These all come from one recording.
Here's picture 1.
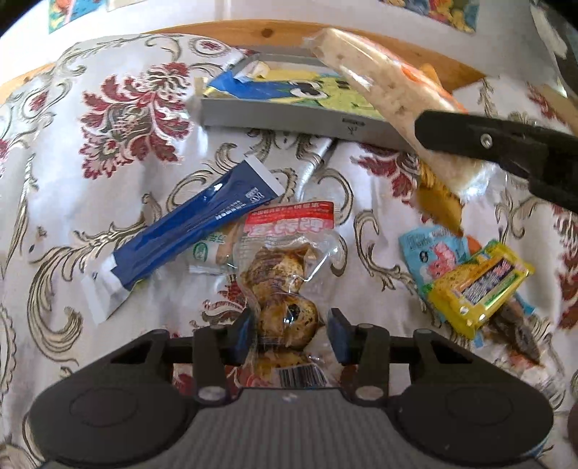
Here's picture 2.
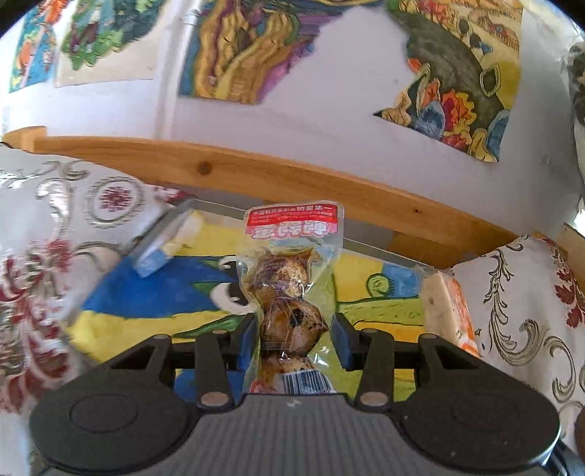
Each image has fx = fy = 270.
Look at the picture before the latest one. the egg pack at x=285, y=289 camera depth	13.5 cm
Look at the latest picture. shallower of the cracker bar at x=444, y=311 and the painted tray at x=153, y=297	The cracker bar
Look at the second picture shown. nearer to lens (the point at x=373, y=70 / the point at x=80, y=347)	The point at x=80, y=347
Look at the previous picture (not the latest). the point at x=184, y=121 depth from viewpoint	26.6 cm
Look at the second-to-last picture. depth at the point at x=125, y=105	23.5 cm
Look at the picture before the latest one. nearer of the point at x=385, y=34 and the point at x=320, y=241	The point at x=320, y=241
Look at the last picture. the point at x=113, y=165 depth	31.0 cm
